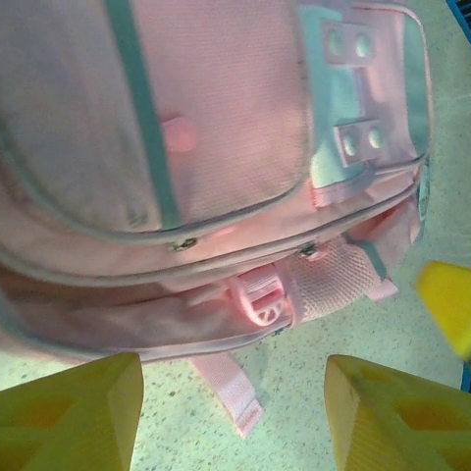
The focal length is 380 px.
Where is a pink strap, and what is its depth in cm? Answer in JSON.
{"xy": [224, 375], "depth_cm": 27.1}
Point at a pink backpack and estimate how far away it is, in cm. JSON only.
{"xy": [159, 179], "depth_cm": 14.7}
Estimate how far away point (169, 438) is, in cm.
24.8
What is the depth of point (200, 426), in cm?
26.4
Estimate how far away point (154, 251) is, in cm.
17.0
